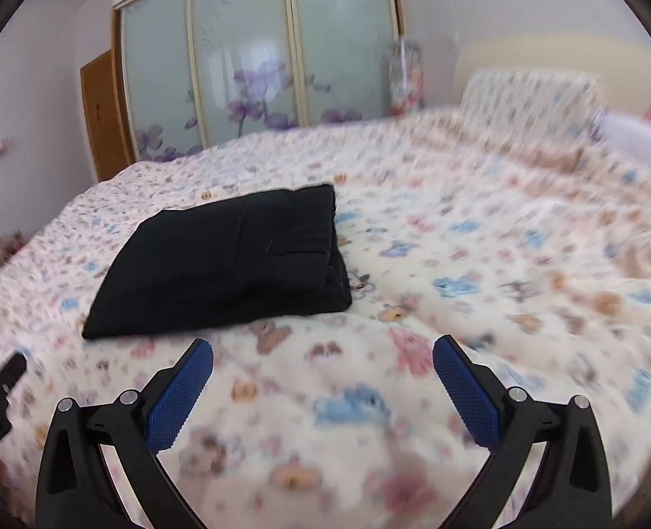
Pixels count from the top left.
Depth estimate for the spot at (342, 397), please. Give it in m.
0.160 m.
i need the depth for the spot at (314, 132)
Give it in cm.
106.5 cm.
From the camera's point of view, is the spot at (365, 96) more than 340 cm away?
No.
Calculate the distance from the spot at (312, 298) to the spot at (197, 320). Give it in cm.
11.1 cm.
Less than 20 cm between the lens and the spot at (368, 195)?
No.
